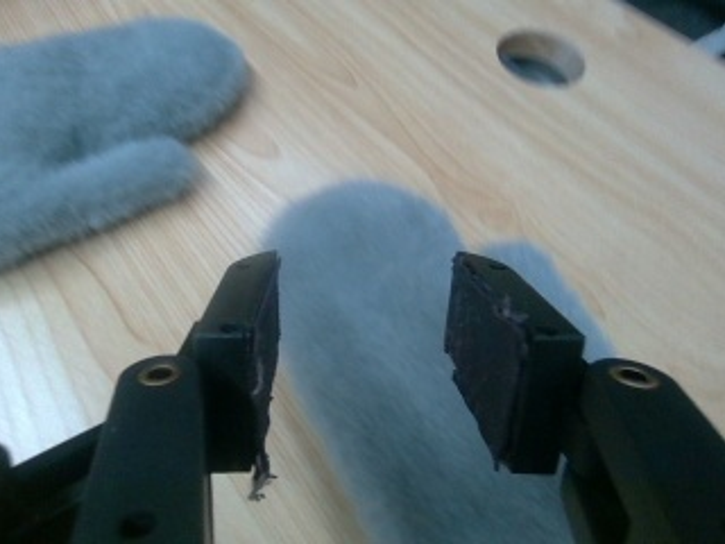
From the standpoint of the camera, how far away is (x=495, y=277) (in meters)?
0.089

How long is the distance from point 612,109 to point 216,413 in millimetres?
279

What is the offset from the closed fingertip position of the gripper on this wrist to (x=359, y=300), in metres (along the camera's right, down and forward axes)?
(0.000, 0.003, 0.059)

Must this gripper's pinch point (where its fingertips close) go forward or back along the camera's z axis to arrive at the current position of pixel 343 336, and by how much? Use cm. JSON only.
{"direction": "forward", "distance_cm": 5.6}

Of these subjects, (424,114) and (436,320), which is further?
(424,114)

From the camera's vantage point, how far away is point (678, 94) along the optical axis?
289mm

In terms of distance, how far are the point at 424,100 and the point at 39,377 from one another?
0.220 meters

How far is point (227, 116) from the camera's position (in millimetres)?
243

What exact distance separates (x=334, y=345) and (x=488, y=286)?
92mm

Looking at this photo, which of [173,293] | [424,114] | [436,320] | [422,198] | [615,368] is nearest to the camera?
[615,368]

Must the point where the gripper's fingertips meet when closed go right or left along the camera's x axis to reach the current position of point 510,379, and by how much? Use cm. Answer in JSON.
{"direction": "right", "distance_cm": 2.3}

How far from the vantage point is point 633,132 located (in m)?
0.270

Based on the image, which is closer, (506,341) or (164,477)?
(164,477)

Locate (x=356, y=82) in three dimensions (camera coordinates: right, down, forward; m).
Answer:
(-0.004, -0.102, 0.266)

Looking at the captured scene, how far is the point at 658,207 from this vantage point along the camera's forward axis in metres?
0.245

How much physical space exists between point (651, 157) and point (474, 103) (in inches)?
3.62

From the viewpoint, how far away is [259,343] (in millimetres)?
78

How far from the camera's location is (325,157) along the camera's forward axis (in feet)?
0.776

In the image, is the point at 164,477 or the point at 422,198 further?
the point at 422,198

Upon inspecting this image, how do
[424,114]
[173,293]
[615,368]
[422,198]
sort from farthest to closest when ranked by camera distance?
[424,114], [422,198], [173,293], [615,368]

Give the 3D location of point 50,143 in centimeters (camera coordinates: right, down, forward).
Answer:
(-12.6, -5.2, 18.7)

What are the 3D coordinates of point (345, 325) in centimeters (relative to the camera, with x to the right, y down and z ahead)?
(-0.6, 1.8, 16.9)

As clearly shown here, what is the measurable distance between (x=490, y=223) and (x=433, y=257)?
5.9cm

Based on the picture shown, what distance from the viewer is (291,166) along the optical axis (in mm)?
231

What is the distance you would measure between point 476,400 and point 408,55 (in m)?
0.244

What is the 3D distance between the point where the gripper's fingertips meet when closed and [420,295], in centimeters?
6.3

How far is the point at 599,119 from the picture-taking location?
272 mm
